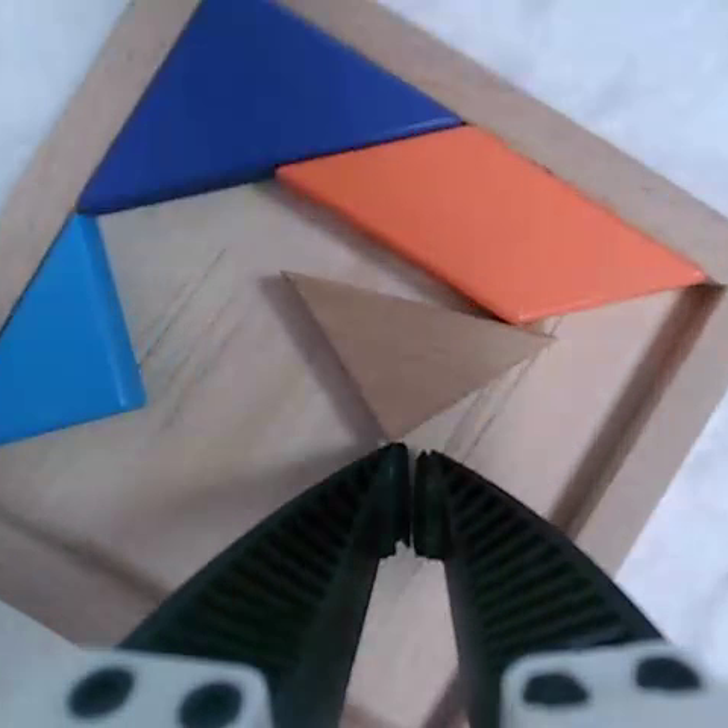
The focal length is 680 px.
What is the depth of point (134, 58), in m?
0.114
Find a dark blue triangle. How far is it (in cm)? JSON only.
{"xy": [254, 105], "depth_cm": 11.3}
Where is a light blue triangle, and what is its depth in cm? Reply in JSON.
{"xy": [55, 343], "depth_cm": 11.2}
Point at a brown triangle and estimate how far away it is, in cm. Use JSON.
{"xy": [396, 343], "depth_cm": 11.5}
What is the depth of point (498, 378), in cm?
12.0
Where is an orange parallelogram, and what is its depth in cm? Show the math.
Position in the image: (487, 219)
Endpoints: (452, 286), (531, 160)
Apparent span = sqrt((531 - 452)^2 + (286 - 160)^2) = 149 px
Actual span: about 2.5 cm
Depth = focal length * actual span / apparent span = 680 * 2.5 / 149 = 11.4 cm
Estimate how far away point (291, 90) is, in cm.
11.3
